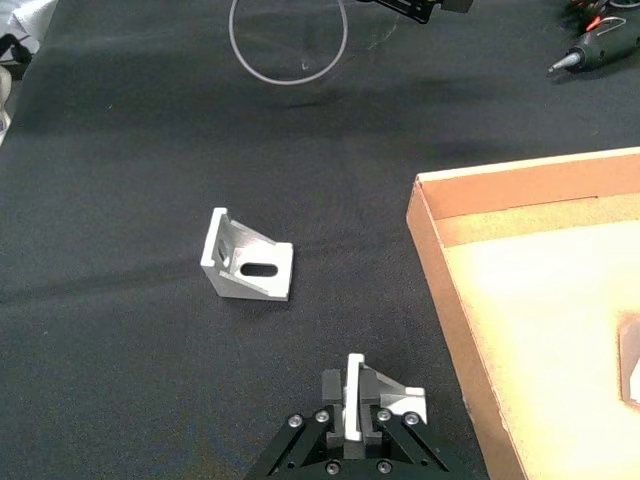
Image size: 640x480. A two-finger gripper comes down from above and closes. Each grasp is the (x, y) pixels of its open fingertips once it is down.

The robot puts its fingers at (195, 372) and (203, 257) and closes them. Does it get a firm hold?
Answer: No

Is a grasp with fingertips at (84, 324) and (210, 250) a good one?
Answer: No

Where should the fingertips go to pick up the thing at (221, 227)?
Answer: [[230, 326], [249, 212]]

